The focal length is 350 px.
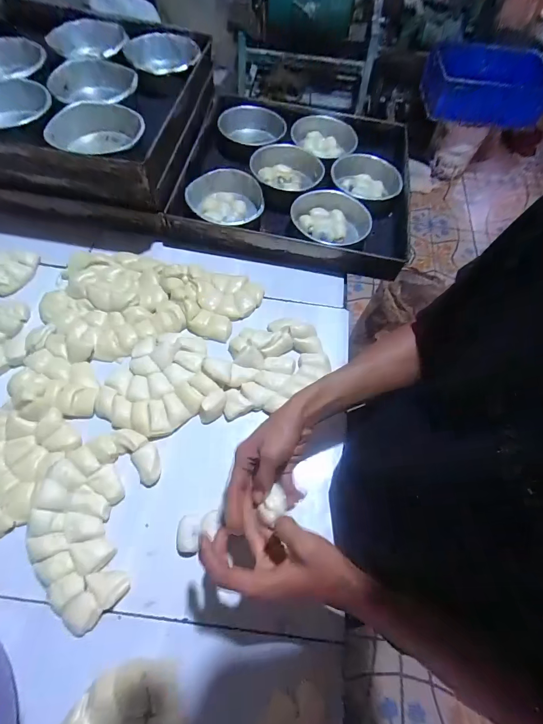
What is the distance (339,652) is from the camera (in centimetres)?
40.7

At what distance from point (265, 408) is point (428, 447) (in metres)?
0.234

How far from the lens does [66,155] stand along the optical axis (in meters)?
0.536

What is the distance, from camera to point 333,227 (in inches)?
28.28

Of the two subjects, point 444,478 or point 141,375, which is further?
point 141,375

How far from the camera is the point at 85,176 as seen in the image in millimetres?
574

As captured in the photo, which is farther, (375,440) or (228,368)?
(228,368)

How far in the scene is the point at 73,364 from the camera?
553 mm

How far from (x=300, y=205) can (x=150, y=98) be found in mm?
386

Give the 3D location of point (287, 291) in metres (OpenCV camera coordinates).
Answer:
(0.036, -0.154, 0.757)

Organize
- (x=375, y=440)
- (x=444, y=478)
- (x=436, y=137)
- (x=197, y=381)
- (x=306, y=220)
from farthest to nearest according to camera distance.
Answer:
(x=436, y=137), (x=306, y=220), (x=197, y=381), (x=375, y=440), (x=444, y=478)

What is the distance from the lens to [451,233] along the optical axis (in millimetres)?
2070

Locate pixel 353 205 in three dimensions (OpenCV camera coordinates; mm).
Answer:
(174, -332, 732)

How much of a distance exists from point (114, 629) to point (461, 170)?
2.723m

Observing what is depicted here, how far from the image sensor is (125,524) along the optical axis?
45.7 cm

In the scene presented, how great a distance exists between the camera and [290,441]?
388 millimetres

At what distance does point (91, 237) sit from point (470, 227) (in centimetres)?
219.7

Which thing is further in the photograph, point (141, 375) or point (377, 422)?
point (141, 375)

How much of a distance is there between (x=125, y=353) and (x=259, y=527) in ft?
1.173

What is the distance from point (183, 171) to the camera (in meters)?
0.732

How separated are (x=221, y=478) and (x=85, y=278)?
424 mm

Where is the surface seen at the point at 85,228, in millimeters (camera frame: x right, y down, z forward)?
(-382, -273, 709)

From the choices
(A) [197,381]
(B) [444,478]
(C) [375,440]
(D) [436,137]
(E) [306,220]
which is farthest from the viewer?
(D) [436,137]
